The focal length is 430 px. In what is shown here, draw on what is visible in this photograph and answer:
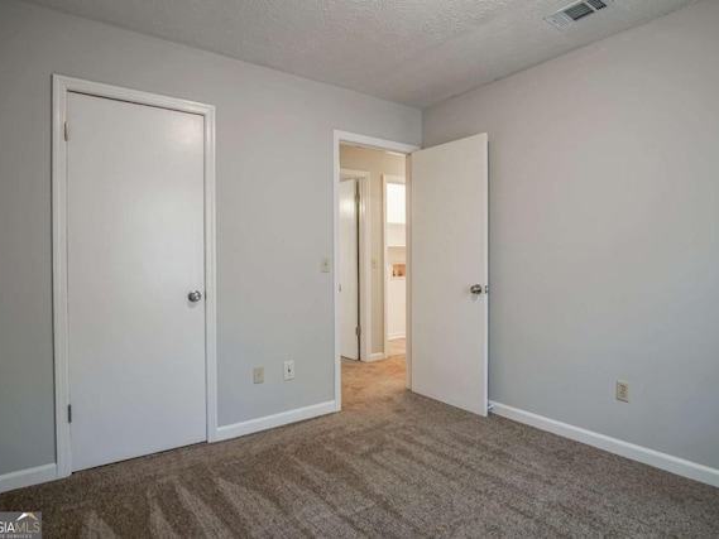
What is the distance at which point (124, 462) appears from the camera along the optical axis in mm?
2420

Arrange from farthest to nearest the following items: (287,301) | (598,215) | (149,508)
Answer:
(287,301) → (598,215) → (149,508)

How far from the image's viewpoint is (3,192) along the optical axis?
211 centimetres

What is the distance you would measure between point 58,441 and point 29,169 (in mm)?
1383

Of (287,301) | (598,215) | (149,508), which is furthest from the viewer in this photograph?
(287,301)

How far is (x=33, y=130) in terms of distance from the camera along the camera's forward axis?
7.15ft

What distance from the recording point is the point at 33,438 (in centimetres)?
220

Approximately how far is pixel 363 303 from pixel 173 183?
2566 mm

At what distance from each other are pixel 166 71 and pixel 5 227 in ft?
3.90

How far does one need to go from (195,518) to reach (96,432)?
867 mm

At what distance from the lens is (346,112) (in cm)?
327

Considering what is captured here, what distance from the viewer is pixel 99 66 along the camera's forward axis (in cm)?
233

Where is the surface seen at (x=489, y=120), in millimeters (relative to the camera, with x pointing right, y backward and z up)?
(952, -3165, 1091)

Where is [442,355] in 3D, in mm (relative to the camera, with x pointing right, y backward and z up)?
(654, -3396, -673)

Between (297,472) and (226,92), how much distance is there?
7.50 feet

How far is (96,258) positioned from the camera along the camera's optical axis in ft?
7.70

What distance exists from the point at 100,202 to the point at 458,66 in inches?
91.1

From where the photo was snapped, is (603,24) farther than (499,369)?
No

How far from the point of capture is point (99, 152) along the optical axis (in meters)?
2.34

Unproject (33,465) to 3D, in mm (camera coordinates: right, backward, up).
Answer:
(-1632, -2198, -981)

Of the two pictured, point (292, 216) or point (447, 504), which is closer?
point (447, 504)

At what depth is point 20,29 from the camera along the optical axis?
7.02 ft

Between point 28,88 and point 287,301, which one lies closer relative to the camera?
point 28,88
